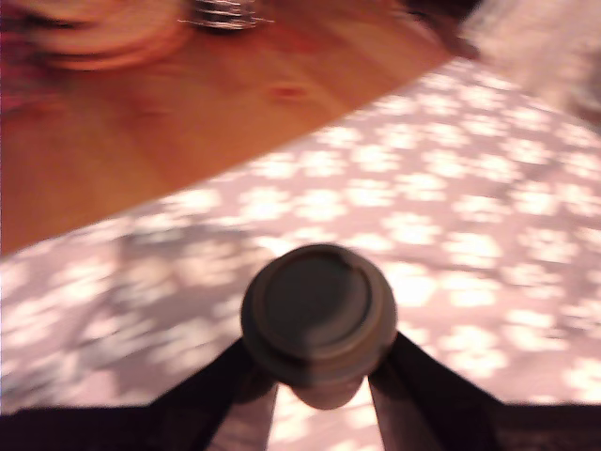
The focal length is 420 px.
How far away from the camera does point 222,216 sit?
0.318m

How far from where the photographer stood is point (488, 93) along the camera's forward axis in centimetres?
42.3

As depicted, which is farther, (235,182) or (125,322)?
(235,182)

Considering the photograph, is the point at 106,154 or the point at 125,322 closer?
the point at 125,322

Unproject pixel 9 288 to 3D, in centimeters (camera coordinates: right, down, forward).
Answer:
(-19.0, 3.9, 27.5)

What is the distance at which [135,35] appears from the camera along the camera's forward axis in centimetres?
42.2

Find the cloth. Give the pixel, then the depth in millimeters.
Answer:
(450,236), 315 millimeters

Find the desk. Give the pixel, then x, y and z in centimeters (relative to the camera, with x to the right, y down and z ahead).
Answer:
(141, 141), at (-14.1, -7.6, 37.0)

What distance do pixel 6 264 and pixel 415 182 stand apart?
0.304 metres

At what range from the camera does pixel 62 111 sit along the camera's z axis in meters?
0.390

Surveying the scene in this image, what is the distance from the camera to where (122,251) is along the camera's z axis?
29.4 cm

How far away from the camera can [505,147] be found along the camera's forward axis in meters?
0.376

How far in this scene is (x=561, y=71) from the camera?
21.11 inches

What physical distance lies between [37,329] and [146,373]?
77 millimetres

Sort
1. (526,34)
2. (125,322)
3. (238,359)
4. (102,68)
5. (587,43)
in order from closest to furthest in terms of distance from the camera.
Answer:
1. (238,359)
2. (125,322)
3. (102,68)
4. (587,43)
5. (526,34)

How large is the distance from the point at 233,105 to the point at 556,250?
29.9cm

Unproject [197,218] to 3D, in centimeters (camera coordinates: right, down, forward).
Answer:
(-7.9, -0.8, 31.5)

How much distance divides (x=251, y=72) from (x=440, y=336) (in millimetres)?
318

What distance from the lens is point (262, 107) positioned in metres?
0.403
